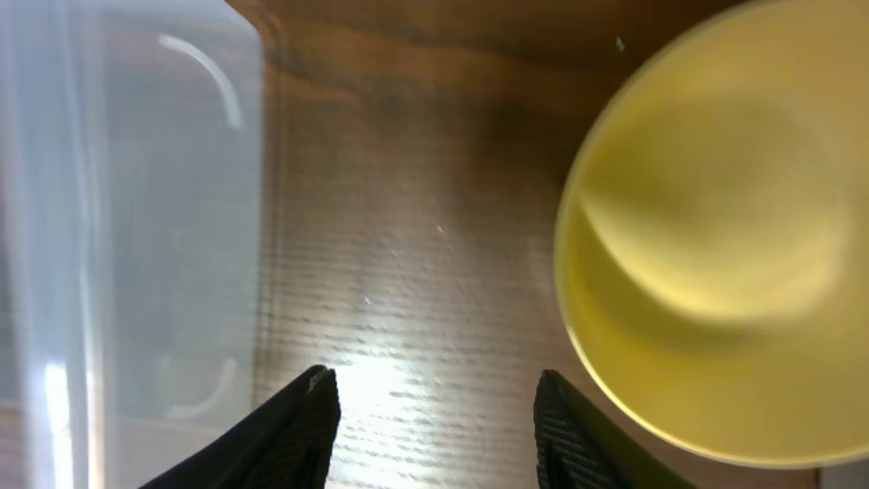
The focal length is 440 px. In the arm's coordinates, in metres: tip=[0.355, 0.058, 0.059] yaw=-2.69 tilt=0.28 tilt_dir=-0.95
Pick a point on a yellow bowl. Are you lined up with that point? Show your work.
Yellow bowl: at (713, 231)
Spot straight below the gripper: (440, 307)
Error right in the picture ≈ 0.094 m
Error up in the picture ≈ 0.030 m
Picture right, in the arm's axes = (cos(yaw), sin(yaw)) = (cos(-2.69), sin(-2.69)) = (-0.900, -0.436)
Picture up, in the arm's axes = (-sin(yaw), cos(yaw)) = (0.436, -0.900)
Move = error right × picture right + error up × picture up = 0.094 × (-0.900, -0.436) + 0.030 × (0.436, -0.900) = (-0.072, -0.068) m
New position = tip + move = (0.355, 0.058) + (-0.072, -0.068) = (0.283, -0.010) m
Distance to move = √((-0.072)² + (-0.068)²) = 0.099 m
Lined up (within 0.02 m)? 0.099 ≥ 0.02, so no
